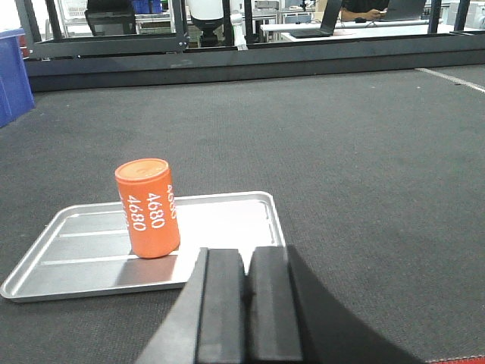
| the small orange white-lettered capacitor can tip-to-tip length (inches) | 3.5 |
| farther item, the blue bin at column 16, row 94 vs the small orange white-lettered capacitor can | blue bin |
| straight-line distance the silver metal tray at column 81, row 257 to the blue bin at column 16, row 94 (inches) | 23.0 |
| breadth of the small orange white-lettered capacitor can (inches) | 1.7 |
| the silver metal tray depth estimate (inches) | 13.7 |
